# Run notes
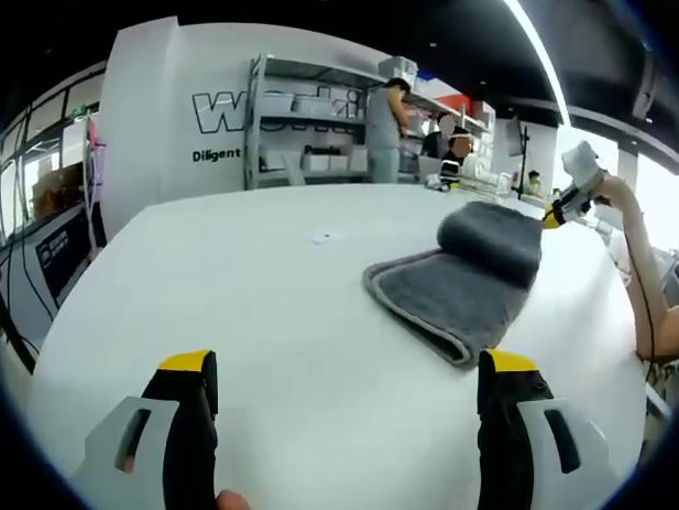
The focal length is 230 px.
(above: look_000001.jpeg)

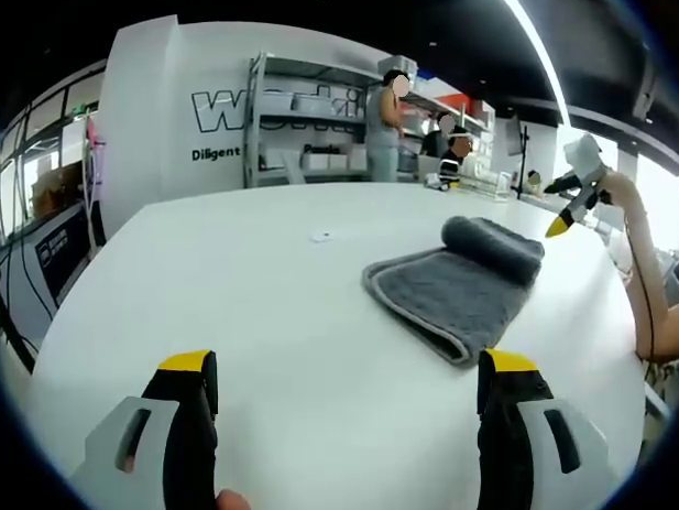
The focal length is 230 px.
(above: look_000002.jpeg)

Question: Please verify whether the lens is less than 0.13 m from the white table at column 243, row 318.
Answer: no

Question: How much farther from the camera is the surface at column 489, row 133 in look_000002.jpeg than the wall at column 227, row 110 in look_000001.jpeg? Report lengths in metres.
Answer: 1.94 m

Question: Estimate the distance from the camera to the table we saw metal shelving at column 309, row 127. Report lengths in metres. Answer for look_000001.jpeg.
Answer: about 2.46 m

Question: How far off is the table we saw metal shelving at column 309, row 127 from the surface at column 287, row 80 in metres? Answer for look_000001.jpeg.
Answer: about 0.65 m

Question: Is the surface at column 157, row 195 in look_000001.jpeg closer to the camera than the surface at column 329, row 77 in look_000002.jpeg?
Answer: yes

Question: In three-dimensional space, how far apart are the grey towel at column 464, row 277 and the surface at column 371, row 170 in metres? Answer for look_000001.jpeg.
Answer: about 1.90 m

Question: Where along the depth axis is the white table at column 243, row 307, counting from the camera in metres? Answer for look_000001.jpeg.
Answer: about 0.22 m

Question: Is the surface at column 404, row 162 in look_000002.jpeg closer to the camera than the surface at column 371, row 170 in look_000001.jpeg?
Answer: no

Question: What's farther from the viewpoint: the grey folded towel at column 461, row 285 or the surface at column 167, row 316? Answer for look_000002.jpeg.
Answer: the grey folded towel at column 461, row 285

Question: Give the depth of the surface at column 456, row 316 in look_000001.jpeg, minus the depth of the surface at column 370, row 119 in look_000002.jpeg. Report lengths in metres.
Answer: -1.66 m

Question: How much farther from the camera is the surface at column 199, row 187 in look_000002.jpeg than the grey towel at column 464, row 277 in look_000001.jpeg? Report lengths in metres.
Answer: 1.79 m

